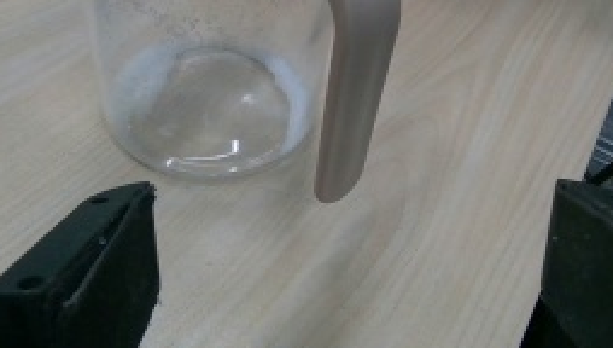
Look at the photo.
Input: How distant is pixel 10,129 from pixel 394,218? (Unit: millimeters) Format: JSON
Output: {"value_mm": 136}
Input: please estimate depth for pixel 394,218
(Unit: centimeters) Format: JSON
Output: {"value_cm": 18.0}
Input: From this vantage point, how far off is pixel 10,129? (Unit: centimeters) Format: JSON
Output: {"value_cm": 18.0}
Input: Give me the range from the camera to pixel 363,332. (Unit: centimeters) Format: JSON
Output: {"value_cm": 15.2}
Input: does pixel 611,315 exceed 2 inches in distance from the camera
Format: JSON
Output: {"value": true}
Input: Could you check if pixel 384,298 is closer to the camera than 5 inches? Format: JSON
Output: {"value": false}
